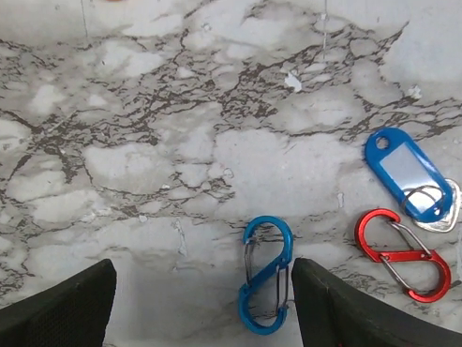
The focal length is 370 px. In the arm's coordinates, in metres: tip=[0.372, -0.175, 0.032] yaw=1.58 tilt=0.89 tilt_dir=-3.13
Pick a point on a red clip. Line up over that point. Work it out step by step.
Red clip: pixel (423, 254)
Going straight down, the gripper lands at: (205, 263)
Error right in the image ≈ 0.096 m
Error up in the image ≈ 0.003 m
Image right, in the arm's axes = (cos(yaw), sin(yaw)) = (cos(1.58), sin(1.58)) = (-0.009, 1.000)
Image up, in the arm's axes = (-sin(yaw), cos(yaw)) = (-1.000, -0.009)
Move = error right × image right + error up × image up = 0.096 × (-0.009, 1.000) + 0.003 × (-1.000, -0.009) = (-0.004, 0.096) m
Goal = tip + move = (0.372, -0.175) + (-0.004, 0.096) = (0.368, -0.079) m
Distance to move = √((-0.004)² + 0.096²) = 0.096 m
Lined up before moving (within 0.02 m)? 0.096 ≥ 0.02, so no
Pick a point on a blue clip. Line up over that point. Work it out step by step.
Blue clip: pixel (281, 263)
Going straight down, the gripper lands at: (205, 263)
Error right in the image ≈ 0.034 m
Error up in the image ≈ 0.000 m
Image right, in the arm's axes = (cos(yaw), sin(yaw)) = (cos(1.58), sin(1.58)) = (-0.009, 1.000)
Image up, in the arm's axes = (-sin(yaw), cos(yaw)) = (-1.000, -0.009)
Move = error right × image right + error up × image up = 0.034 × (-0.009, 1.000) + 0.000 × (-1.000, -0.009) = (0.000, 0.034) m
Goal = tip + move = (0.372, -0.175) + (0.000, 0.034) = (0.372, -0.141) m
Distance to move = √(0.000² + 0.034²) = 0.034 m
Lined up before moving (within 0.02 m)? 0.034 ≥ 0.02, so no
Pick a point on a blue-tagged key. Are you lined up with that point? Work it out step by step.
Blue-tagged key: pixel (396, 159)
Going straight down, the gripper lands at: (205, 263)
Error right in the image ≈ 0.086 m
Error up in the image ≈ 0.045 m
Image right, in the arm's axes = (cos(yaw), sin(yaw)) = (cos(1.58), sin(1.58)) = (-0.009, 1.000)
Image up, in the arm's axes = (-sin(yaw), cos(yaw)) = (-1.000, -0.009)
Move = error right × image right + error up × image up = 0.086 × (-0.009, 1.000) + 0.045 × (-1.000, -0.009) = (-0.046, 0.086) m
Goal = tip + move = (0.372, -0.175) + (-0.046, 0.086) = (0.326, -0.089) m
Distance to move = √((-0.046)² + 0.086²) = 0.098 m
Lined up (within 0.02 m)? 0.098 ≥ 0.02, so no
